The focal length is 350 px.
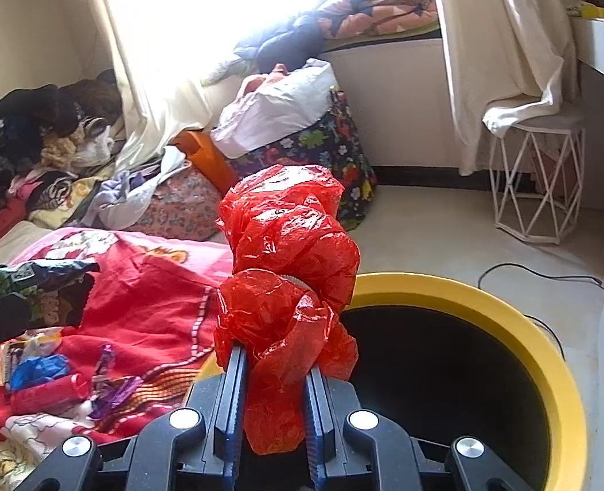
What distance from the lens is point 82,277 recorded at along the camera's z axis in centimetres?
17.0

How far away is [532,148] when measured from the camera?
95.6cm

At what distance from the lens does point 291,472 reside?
0.318 metres

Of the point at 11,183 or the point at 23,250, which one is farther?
the point at 11,183

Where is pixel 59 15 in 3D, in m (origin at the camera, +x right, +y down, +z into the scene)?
(-1.847, -1.880, 1.839)

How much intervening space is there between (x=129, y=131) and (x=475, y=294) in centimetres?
188.7

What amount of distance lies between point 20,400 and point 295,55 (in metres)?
1.432

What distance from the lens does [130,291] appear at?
40.3 cm

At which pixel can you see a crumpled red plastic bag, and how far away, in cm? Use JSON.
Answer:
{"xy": [289, 284], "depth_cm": 12.3}

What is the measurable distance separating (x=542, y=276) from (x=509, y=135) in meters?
0.460

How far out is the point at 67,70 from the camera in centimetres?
200.7

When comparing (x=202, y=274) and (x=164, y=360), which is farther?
(x=202, y=274)

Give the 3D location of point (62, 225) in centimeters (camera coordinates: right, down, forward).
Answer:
(-116.4, -11.6, 143.6)

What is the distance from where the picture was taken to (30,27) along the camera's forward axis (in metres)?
1.664

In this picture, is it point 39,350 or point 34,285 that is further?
point 39,350

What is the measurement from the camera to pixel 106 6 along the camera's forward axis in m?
1.316

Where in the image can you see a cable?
[539, 272]

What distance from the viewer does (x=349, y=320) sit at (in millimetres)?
292

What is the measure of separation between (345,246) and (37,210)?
1842mm
